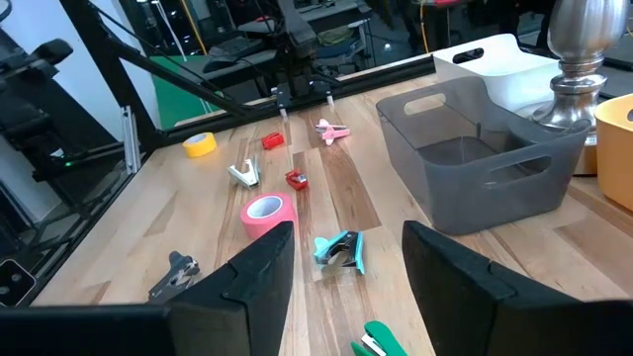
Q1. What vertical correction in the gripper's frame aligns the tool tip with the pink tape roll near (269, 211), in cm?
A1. down 11.6 centimetres

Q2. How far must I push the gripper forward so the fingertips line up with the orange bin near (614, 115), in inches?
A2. 7.0 inches

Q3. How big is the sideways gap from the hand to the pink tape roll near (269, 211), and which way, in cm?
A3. left 7.5 centimetres

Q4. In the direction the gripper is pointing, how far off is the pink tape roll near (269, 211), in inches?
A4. 9.8 inches

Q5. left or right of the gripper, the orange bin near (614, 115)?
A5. right

